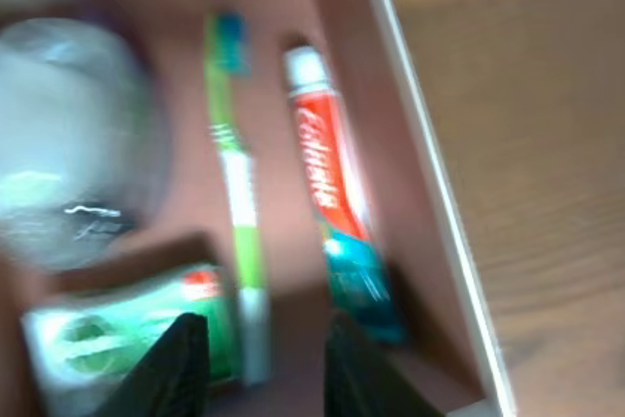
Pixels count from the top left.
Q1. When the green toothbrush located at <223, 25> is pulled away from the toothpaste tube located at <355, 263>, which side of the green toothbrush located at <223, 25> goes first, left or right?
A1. left

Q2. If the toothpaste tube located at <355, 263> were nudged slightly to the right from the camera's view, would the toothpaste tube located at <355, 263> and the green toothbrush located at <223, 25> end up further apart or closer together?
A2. further apart

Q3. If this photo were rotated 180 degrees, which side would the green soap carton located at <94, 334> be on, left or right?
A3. right

